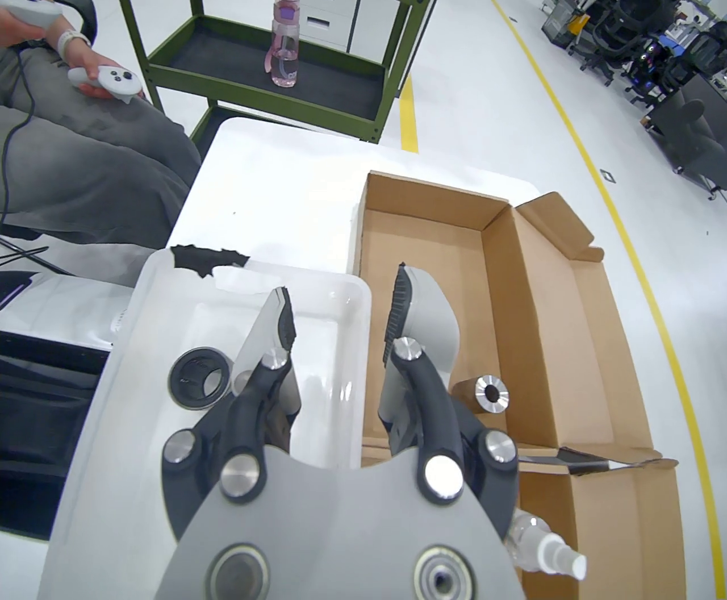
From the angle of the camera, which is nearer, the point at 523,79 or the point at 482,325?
the point at 482,325

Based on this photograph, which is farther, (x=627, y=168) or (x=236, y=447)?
(x=627, y=168)

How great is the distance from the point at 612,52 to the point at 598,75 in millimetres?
262

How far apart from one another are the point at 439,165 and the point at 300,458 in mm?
501

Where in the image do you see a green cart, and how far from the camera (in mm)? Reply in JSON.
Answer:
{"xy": [257, 73], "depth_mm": 793}

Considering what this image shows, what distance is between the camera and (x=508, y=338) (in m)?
0.343

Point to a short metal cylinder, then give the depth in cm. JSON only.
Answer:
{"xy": [491, 394], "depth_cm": 28.8}

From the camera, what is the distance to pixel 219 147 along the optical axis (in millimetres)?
417

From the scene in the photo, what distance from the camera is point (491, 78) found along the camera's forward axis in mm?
1990

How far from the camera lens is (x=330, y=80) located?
0.856 meters

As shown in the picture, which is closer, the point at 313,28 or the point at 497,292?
the point at 497,292

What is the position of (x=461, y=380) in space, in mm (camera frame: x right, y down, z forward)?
(131, 115, 332)

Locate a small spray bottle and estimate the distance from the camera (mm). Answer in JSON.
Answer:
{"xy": [539, 547], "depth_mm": 174}

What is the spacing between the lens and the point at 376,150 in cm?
47.6

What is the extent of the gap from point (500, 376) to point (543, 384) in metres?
0.062

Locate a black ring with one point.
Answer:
[199, 379]

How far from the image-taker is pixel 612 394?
380 mm

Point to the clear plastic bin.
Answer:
(352, 283)

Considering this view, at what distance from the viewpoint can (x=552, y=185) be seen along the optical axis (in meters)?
1.569

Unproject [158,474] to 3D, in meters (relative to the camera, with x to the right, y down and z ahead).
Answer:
(-0.188, 0.177, 0.244)

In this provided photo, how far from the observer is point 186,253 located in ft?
0.766

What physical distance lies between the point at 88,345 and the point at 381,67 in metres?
1.107
